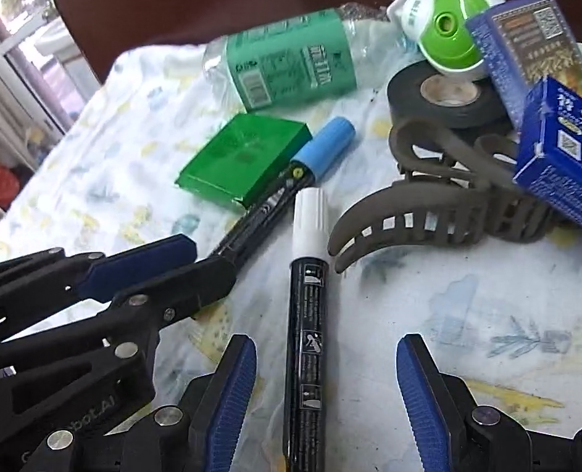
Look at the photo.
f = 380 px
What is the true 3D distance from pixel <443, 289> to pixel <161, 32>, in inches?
14.0
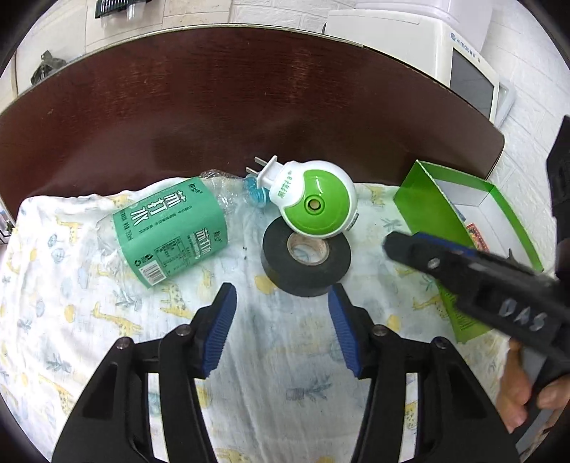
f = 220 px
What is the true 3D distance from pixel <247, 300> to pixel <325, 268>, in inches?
2.5
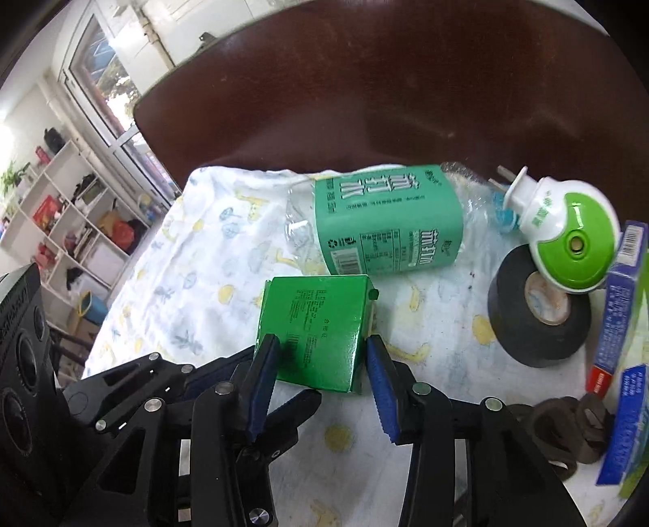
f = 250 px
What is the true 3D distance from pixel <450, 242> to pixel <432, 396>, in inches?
3.0
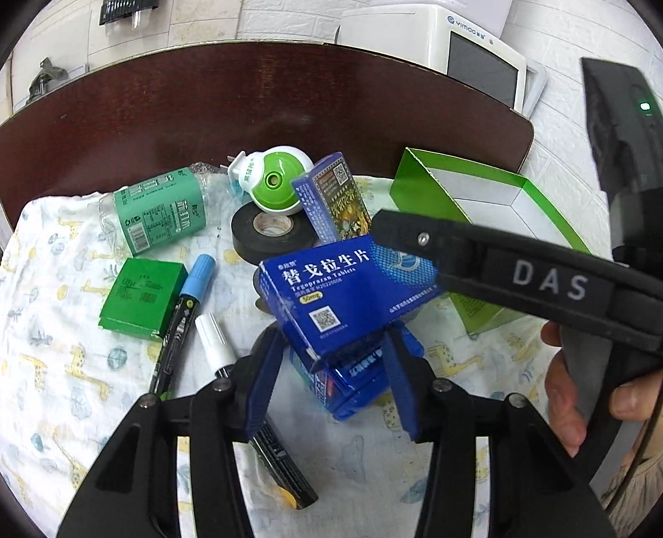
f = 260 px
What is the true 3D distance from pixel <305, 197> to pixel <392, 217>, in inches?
3.5
